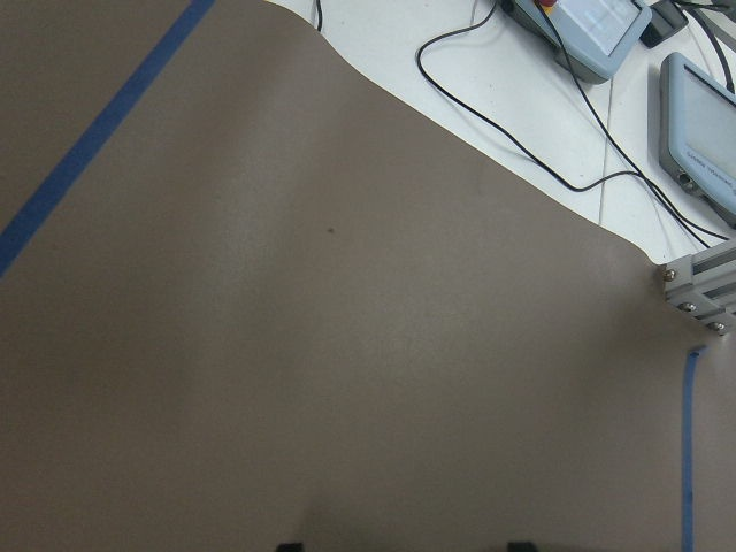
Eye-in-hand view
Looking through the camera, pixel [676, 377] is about 37 cm away.
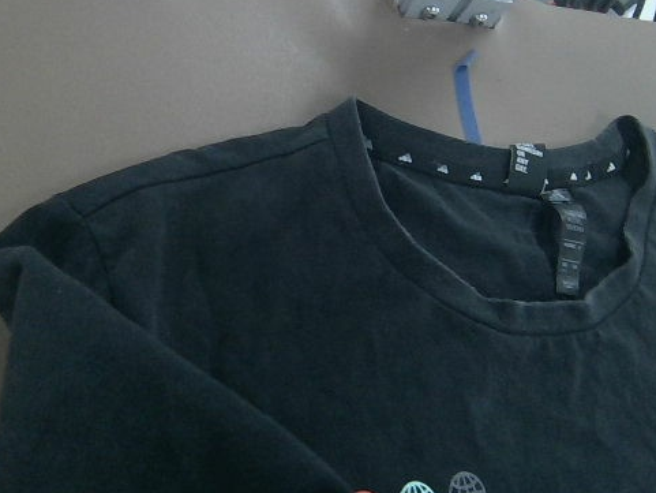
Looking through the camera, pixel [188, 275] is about 25 cm away.
